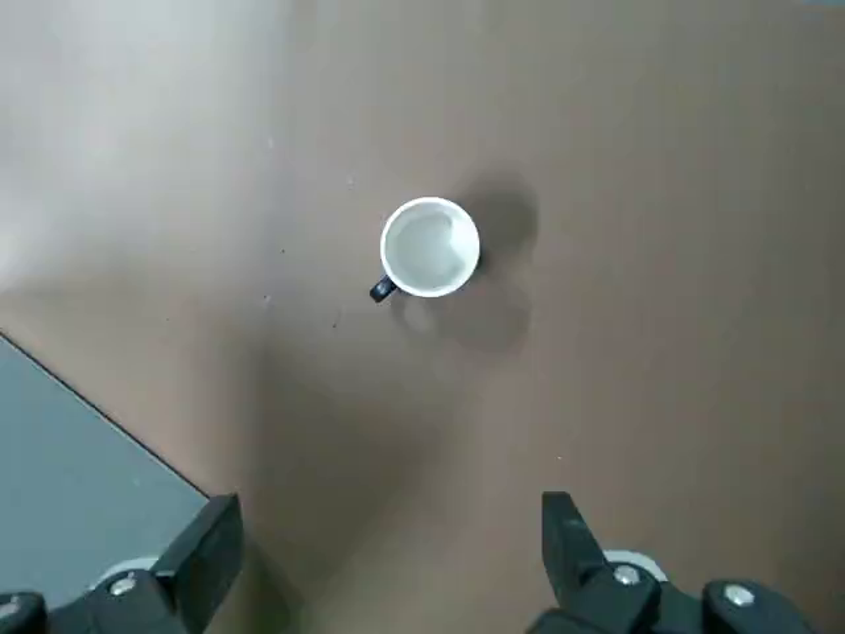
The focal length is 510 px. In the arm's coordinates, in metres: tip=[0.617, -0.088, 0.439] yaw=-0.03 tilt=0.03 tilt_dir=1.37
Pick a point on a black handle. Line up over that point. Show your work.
Black handle: at (386, 287)
Where the gripper would land: (416, 334)
Offset right in the picture ~ -0.029 m
Offset up in the picture ~ 0.056 m
Picture right, in the arm's axes = (cos(yaw), sin(yaw)) = (cos(-0.03), sin(-0.03)) = (1.000, -0.030)
Picture up, in the arm's axes = (-sin(yaw), cos(yaw)) = (0.030, 1.000)
Move = offset right * picture right + offset up * picture up = -0.029 * (1.000, -0.030) + 0.056 * (0.030, 1.000) = (-0.027, 0.057) m
Goal = tip + move = (0.617, -0.088) + (-0.027, 0.057) = (0.590, -0.031) m
Distance to move = sqrt((-0.027)**2 + 0.057**2) = 0.063 m
Lined up before moving (within 0.02 m)? 0.063 >= 0.02, so no
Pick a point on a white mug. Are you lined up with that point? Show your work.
White mug: at (429, 237)
Where the gripper would land: (416, 334)
Offset right in the picture ~ 0.016 m
Offset up in the picture ~ 0.110 m
Picture right, in the arm's axes = (cos(yaw), sin(yaw)) = (cos(-0.03), sin(-0.03)) = (1.000, -0.030)
Picture up, in the arm's axes = (-sin(yaw), cos(yaw)) = (0.030, 1.000)
Move = offset right * picture right + offset up * picture up = 0.016 * (1.000, -0.030) + 0.110 * (0.030, 1.000) = (0.019, 0.110) m
Goal = tip + move = (0.617, -0.088) + (0.019, 0.110) = (0.636, 0.022) m
Distance to move = sqrt(0.019**2 + 0.110**2) = 0.112 m
Lined up (within 0.02 m)? 0.112 >= 0.02, so no
